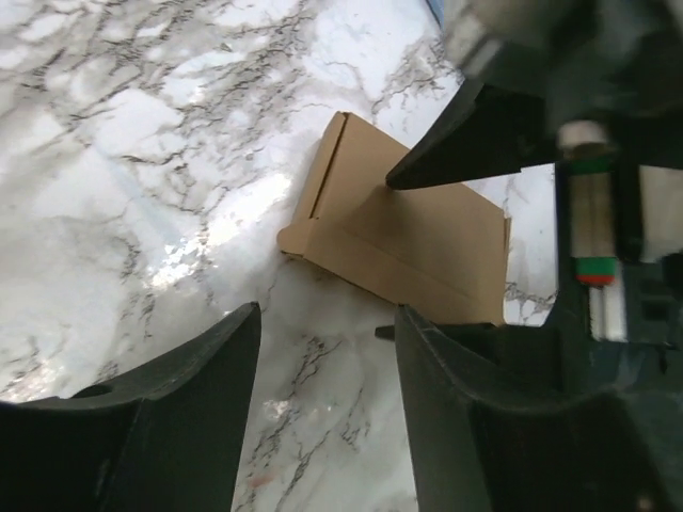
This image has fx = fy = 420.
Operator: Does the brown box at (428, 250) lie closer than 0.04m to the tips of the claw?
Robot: Nope
